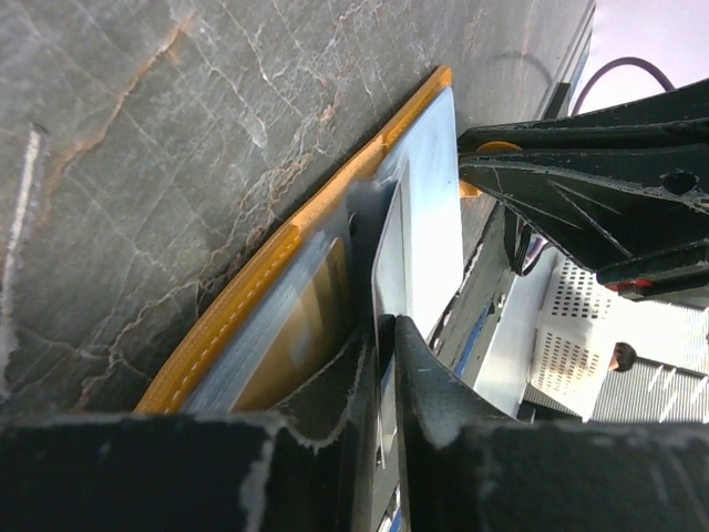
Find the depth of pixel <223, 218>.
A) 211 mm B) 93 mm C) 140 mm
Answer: B
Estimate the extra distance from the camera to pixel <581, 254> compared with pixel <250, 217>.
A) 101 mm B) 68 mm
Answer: A
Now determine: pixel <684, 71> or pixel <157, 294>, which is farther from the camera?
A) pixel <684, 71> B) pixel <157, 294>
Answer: A
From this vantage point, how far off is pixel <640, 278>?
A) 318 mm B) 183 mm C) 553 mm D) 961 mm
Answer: B
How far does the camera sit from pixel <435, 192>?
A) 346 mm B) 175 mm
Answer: B
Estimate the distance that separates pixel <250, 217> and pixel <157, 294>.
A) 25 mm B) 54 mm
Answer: A
